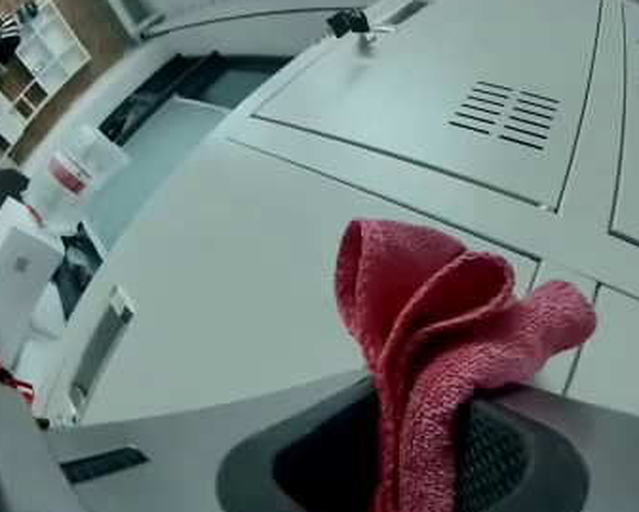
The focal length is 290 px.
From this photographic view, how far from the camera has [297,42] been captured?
176.4 centimetres

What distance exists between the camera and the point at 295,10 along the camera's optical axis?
154.7 cm

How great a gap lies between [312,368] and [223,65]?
3183 mm

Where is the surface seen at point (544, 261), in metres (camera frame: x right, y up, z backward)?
(0.105, -0.005, -0.108)

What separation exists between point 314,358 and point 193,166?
204mm

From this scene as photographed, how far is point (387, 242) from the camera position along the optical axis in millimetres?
93

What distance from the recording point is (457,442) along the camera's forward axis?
70 mm

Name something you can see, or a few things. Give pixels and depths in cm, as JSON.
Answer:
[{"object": "cloth", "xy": [425, 379], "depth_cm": 7.6}, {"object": "door", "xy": [242, 261], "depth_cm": 18.1}]

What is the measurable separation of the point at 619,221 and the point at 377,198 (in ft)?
0.453

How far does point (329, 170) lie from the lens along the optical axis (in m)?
0.186

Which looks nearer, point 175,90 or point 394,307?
point 394,307

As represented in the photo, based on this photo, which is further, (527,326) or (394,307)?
(394,307)

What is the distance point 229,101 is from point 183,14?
1.832 metres

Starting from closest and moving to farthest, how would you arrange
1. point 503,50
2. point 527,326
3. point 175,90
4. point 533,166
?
1. point 527,326
2. point 533,166
3. point 503,50
4. point 175,90

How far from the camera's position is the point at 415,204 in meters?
0.150

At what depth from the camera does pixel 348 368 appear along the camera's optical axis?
12.9 centimetres

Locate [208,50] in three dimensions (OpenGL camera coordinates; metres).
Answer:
(-1.241, 1.980, -2.553)

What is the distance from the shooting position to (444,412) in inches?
2.74
